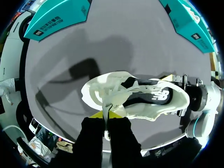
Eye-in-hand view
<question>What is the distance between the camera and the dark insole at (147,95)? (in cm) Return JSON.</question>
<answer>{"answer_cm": 18.1}</answer>
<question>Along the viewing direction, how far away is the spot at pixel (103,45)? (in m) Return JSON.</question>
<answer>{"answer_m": 0.217}</answer>
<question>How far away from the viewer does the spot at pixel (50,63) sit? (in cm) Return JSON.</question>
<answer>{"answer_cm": 25.0}</answer>
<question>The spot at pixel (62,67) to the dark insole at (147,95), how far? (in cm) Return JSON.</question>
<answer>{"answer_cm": 30.7}</answer>
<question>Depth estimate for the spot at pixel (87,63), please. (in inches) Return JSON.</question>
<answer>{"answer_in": 9.1}</answer>
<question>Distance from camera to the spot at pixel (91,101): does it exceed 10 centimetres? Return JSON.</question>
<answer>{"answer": true}</answer>
